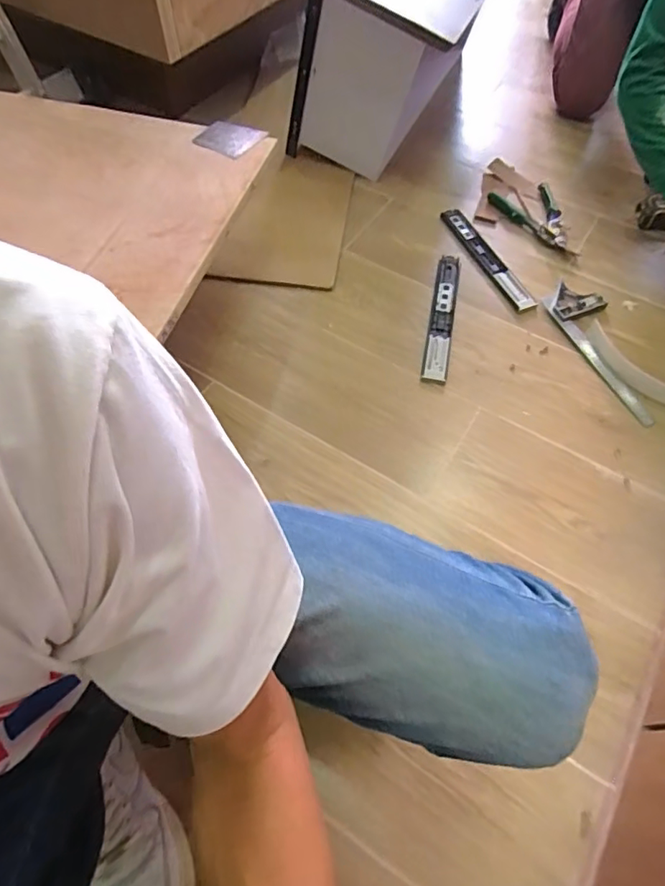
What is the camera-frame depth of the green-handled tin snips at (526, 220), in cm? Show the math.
Edges: (487, 194), (577, 254)
True size across the line of sight ≈ 22.7 cm
Size in pixels = √((577 − 487)² + (254 − 194)²) = 108 px
Focal length ≈ 530 px
Distance = focal length × true size / size in pixels = 530 × 22.7 / 108 = 111.4 cm
